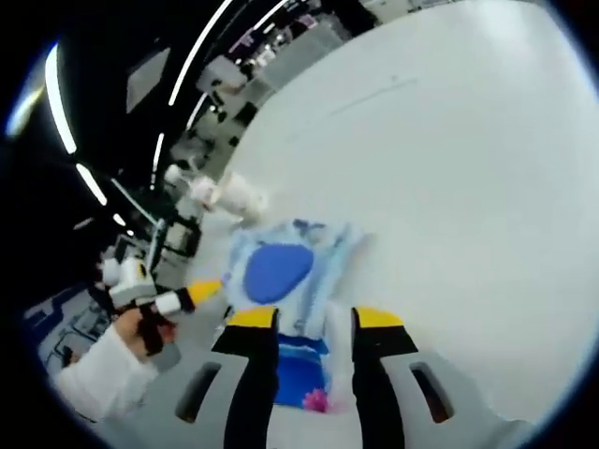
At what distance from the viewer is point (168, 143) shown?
11.166 ft

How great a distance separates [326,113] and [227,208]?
9.73 inches

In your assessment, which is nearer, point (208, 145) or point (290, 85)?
point (290, 85)

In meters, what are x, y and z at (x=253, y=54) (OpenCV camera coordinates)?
(-0.975, -2.864, 2.438)

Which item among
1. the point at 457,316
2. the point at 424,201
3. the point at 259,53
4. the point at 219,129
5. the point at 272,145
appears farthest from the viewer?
the point at 219,129

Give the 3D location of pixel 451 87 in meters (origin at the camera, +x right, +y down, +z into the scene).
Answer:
(0.177, -0.165, 0.156)

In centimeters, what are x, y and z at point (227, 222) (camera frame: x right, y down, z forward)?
(-19.2, 0.6, 43.9)

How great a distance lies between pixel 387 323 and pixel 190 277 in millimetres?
595

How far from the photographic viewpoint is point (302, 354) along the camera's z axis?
12.5 cm

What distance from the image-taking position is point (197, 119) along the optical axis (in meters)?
3.313

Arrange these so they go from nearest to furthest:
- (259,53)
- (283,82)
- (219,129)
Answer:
(283,82)
(259,53)
(219,129)

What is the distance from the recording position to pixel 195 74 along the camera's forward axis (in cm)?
266.1

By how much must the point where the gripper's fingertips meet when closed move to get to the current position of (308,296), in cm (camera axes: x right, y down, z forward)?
(-1.2, 0.6, 2.0)

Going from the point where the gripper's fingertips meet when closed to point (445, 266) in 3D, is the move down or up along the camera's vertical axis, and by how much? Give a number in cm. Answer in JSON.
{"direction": "up", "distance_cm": 2.3}

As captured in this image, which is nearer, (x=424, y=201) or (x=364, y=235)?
(x=424, y=201)

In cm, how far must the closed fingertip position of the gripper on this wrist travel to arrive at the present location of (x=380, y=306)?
4.4

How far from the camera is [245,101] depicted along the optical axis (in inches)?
106.18

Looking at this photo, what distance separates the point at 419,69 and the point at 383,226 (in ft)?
0.888

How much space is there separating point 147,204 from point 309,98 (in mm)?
616

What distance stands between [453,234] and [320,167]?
0.195 metres

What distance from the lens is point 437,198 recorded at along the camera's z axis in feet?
0.444

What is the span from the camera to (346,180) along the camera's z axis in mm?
220

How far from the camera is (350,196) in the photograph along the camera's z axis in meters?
0.205

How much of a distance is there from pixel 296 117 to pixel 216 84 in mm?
3152

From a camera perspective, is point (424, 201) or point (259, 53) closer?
point (424, 201)

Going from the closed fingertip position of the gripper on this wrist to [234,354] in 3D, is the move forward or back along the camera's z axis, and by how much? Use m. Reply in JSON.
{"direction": "back", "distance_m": 0.070}

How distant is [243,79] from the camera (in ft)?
8.391
